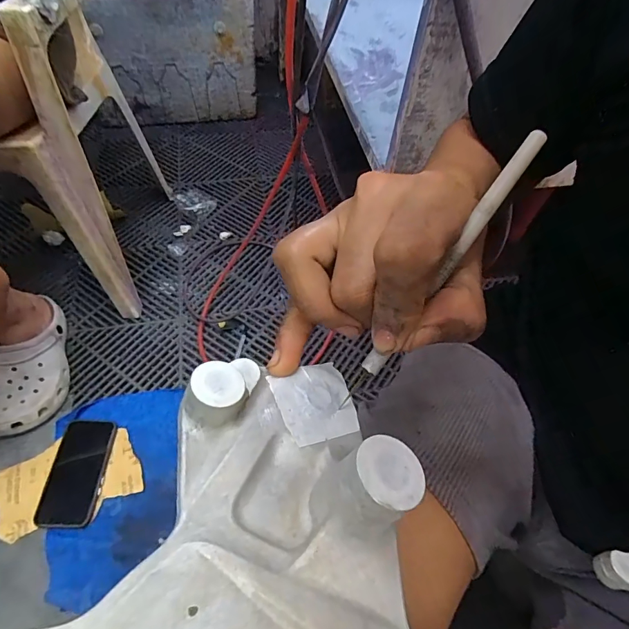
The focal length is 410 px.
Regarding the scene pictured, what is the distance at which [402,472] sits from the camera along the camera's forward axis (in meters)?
0.125

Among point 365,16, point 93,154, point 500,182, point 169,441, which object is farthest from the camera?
point 93,154

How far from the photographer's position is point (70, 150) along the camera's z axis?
56.7cm

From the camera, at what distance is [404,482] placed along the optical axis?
12.3 centimetres

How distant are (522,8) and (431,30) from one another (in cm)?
8.4

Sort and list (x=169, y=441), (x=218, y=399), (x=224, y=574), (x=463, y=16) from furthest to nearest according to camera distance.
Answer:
(x=169, y=441) > (x=463, y=16) > (x=218, y=399) > (x=224, y=574)

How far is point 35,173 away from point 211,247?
368 millimetres

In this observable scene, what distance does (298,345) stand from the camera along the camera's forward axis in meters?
0.177

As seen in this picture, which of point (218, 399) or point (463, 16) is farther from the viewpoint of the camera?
point (463, 16)

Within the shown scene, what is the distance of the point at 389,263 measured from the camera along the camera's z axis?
0.138 metres

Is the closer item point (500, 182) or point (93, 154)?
point (500, 182)

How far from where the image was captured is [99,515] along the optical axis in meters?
0.570

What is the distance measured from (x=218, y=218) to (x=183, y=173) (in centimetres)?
19.2

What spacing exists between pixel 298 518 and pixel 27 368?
2.162 ft

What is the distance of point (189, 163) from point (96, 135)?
260 millimetres

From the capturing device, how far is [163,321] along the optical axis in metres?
0.770

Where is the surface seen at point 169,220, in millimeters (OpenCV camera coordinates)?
(-331, -214, 926)

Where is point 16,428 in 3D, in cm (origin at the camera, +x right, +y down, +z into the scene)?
(-44.9, 17.2, 61.1)

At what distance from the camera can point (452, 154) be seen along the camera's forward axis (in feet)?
1.073

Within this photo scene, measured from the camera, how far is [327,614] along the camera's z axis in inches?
4.65

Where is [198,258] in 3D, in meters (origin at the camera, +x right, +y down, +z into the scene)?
(-0.247, -0.120, 0.860)

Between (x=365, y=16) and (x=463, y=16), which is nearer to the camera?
(x=463, y=16)

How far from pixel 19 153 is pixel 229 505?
590 millimetres
